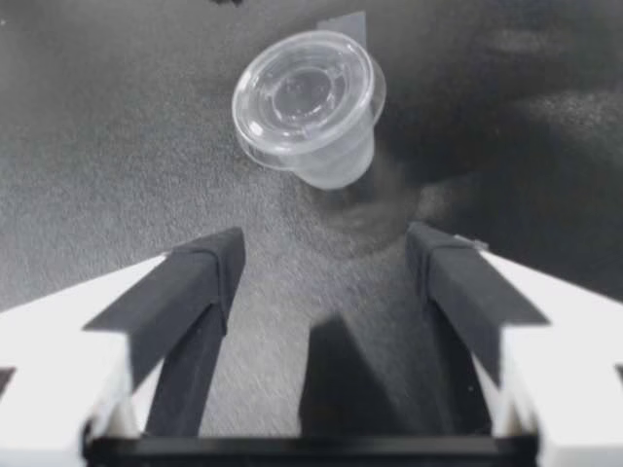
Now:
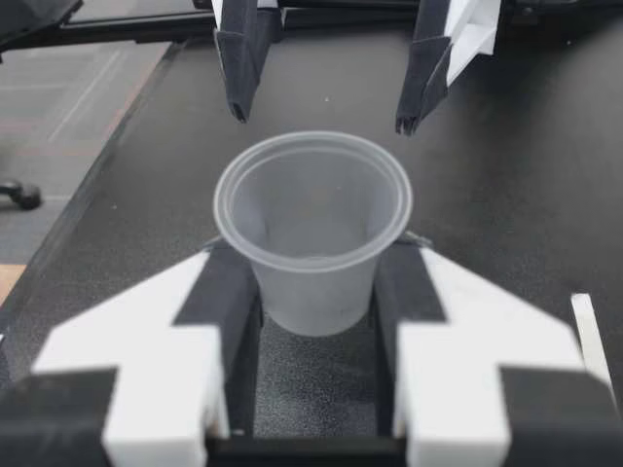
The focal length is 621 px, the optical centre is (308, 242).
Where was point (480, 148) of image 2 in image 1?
out of view
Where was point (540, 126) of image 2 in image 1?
out of view
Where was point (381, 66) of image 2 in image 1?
out of view
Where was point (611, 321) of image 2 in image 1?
out of view
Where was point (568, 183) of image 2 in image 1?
out of view
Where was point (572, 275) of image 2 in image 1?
out of view
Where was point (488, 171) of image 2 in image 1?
out of view
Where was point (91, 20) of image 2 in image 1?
out of view
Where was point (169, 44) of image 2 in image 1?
out of view
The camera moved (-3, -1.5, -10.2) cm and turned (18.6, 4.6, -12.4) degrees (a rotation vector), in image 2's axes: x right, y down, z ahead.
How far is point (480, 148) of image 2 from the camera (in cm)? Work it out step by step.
Same point in image 1: out of view, so can't triangulate
Estimated depth ~ 41.6 cm
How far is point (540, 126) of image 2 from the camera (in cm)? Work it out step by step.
Same point in image 1: out of view, so can't triangulate
Estimated depth ~ 42.6 cm
